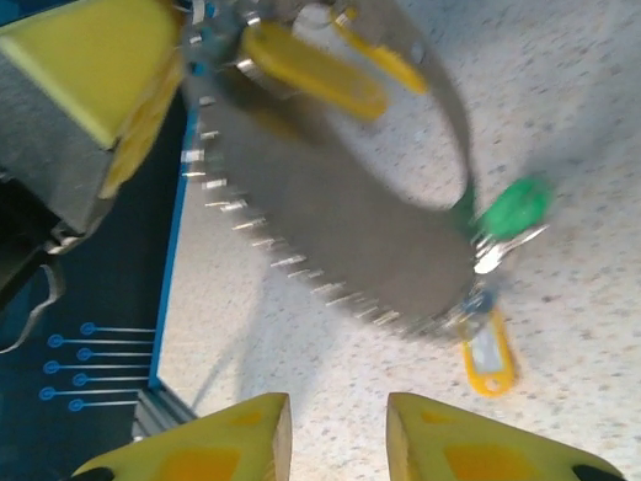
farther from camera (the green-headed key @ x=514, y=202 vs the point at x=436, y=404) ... the green-headed key @ x=514, y=202
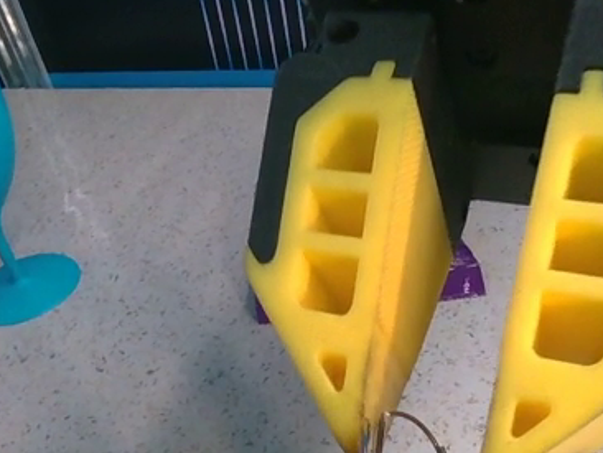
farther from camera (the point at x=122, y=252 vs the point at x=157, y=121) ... the point at x=157, y=121
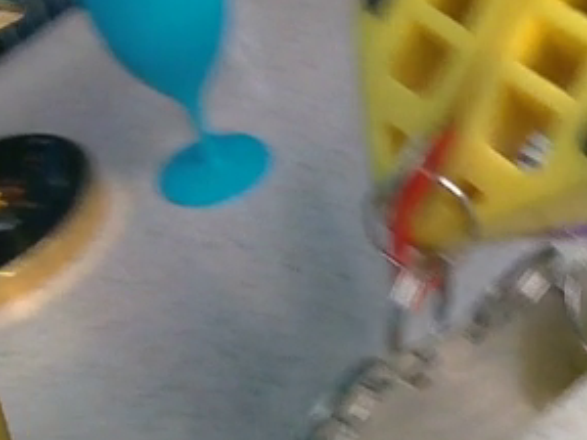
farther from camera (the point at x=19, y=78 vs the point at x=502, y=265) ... the point at x=19, y=78
